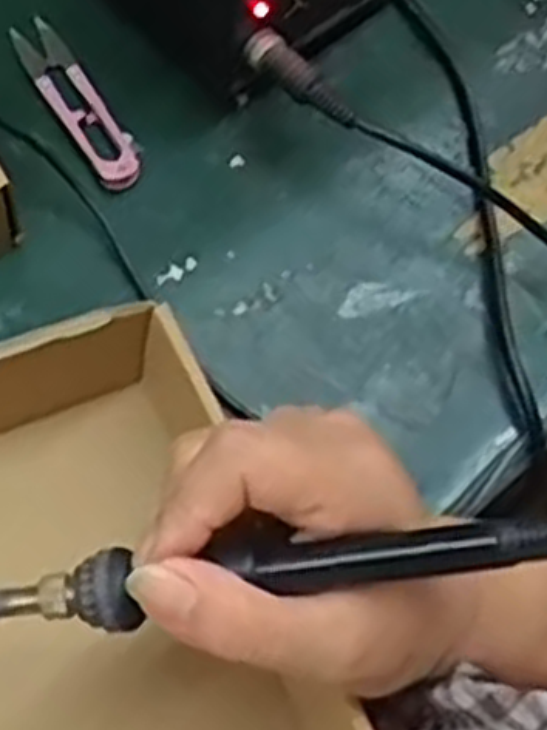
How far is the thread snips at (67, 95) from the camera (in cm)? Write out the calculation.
Edge pixels: (13, 28), (125, 191)
True size ~ 9.2 cm
Size in the image = sqrt((125 - 13)**2 + (191 - 28)**2) = 198 px
Focal length ~ 1100 px
Distance from the camera = focal length * true size / size in the image = 1100 * 9.2 / 198 = 51.1 cm
